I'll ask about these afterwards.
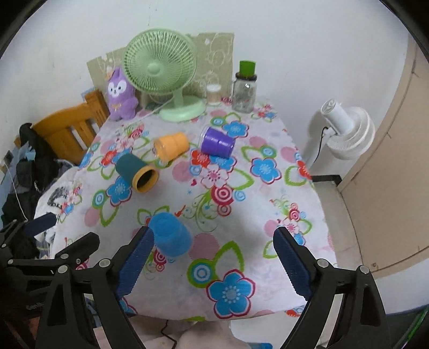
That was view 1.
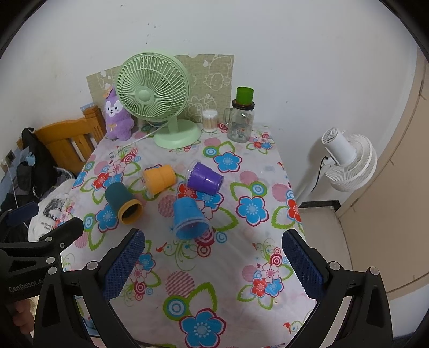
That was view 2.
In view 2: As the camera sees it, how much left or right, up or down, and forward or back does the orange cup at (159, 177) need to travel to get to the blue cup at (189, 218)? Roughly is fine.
Right 9 centimetres; down 8 centimetres; back 8 centimetres
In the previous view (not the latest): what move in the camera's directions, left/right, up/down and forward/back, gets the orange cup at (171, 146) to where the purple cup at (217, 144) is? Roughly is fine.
Right 11 centimetres; up 1 centimetre; forward 0 centimetres
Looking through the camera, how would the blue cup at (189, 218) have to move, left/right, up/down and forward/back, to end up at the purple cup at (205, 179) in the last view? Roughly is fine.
Right 3 centimetres; up 8 centimetres; forward 8 centimetres
